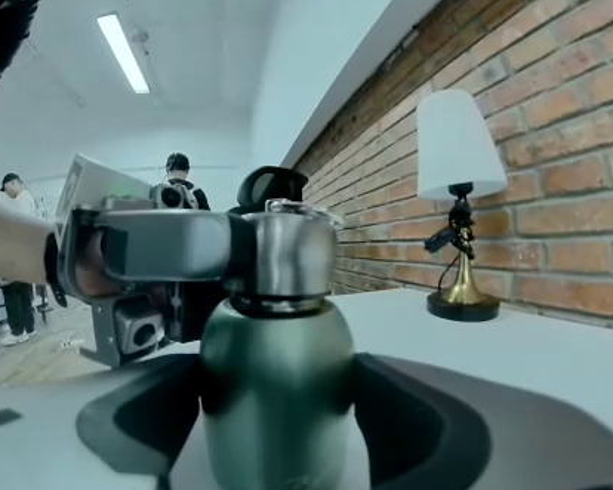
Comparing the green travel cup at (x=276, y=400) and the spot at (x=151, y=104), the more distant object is the spot at (x=151, y=104).
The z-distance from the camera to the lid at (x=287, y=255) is 9 centimeters.
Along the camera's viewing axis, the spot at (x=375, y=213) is 78 centimeters out.
